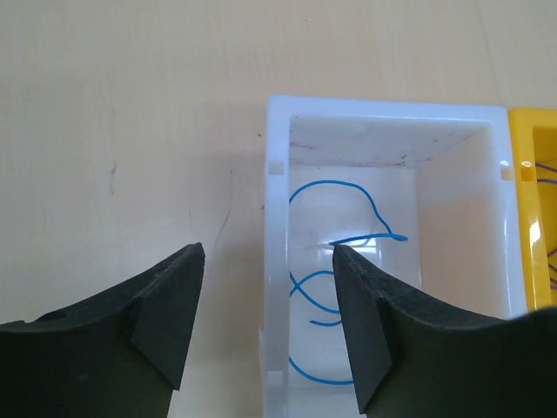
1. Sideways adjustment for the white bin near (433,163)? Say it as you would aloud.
Ten centimetres to the right.
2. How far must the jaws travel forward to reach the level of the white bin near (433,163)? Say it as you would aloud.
Eight centimetres.
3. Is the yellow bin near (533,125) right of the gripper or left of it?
Right.
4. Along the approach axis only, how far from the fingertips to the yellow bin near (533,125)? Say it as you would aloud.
Six centimetres.
